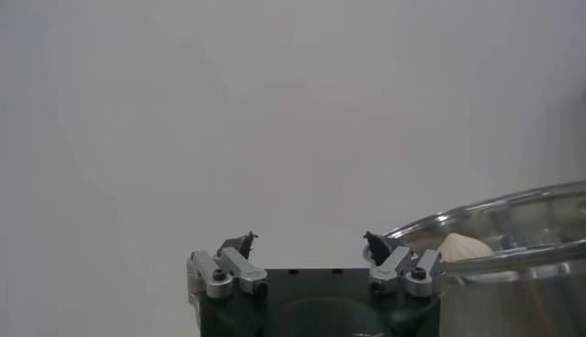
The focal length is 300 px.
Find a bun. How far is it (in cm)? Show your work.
Location: (463, 247)
Edge pixels: (438, 249), (483, 242)
Size in the image = √((483 − 438)² + (249 − 242)²) = 46 px
Actual size ≈ 5.4 cm
Depth = focal length × actual size / size in the image = 300 × 5.4 / 46 = 35.2 cm
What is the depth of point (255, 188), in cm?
62.1
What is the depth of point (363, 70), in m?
0.699
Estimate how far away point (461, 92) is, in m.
0.744
